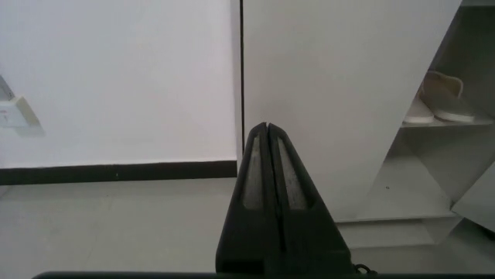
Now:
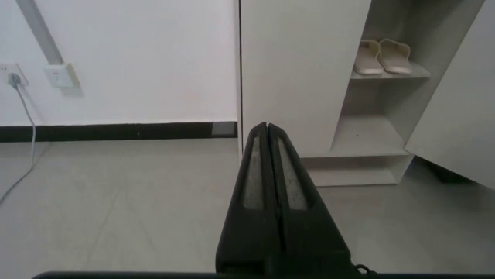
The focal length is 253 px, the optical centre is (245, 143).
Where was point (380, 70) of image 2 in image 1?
[430, 119]
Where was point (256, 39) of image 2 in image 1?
[265, 91]
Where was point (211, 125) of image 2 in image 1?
[206, 164]
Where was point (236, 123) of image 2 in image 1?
[235, 162]
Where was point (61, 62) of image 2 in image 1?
[10, 97]
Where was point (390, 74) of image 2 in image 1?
[443, 121]
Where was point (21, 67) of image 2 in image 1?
out of view
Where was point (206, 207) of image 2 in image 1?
out of view
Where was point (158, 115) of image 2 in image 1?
[139, 155]
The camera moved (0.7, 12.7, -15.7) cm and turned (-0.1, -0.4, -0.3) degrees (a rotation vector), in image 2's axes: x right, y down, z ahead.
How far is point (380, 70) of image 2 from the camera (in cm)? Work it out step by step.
Same point in image 1: (430, 119)
Lens distortion: small
With the camera's turn undone = (430, 119) rotated by (0.1, 0.4, 0.3) degrees = (433, 119)
Shift in x = 433 − 380 = 53 px
Pixels from centre = 433 − 245 = 188 px
Depth = (focal length × move right − pixels from centre × move ahead) / shift = (253 × 0.7 − 188 × (-15.7)) / 53 = (177.1 − (-2951.6)) / 53 = 3128.7 / 53 = 59.0 cm
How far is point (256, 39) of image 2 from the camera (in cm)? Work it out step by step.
Same point in image 1: (265, 91)
Lens distortion: small
With the camera's turn undone = (265, 91) rotated by (0.1, 0.4, 0.3) degrees = (267, 91)
Shift in y = 91 − 39 = 52 px
Pixels from centre = 91 − 143 = -52 px
Depth = (focal length × move down − pixels from centre × move ahead) / shift = (253 × 12.7 − (-52) × (-15.7)) / 52 = (3213.1 − 816.4) / 52 = 2396.7 / 52 = 46.1 cm
